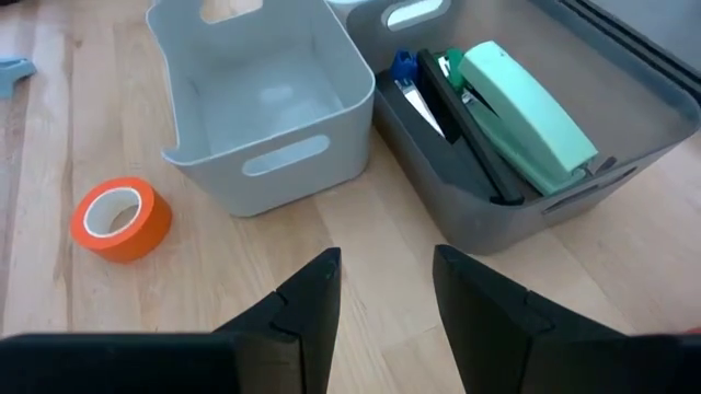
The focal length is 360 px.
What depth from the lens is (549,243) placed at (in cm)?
24.0

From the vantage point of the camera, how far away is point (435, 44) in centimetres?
31.4

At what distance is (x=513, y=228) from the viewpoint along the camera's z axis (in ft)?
0.655

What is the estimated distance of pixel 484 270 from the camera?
0.086 metres

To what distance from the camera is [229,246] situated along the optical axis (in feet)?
0.862

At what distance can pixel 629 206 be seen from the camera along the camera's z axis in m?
0.248

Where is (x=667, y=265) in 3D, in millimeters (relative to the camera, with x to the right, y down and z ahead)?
(202, 42, 225)

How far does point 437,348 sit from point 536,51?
0.812ft

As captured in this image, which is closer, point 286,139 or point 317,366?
point 317,366

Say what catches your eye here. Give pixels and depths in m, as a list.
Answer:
- empty pale grey bin (263,109): 0.330 m
- mint-green stapler (524,113): 0.237 m

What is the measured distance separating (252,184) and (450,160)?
13.4 cm

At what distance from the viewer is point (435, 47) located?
12.47 inches

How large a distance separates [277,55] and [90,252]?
9.70 inches

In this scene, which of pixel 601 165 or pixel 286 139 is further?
pixel 601 165

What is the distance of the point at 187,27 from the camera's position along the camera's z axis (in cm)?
31.6

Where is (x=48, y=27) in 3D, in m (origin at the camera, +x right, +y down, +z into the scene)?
(-0.384, -0.218, 0.446)
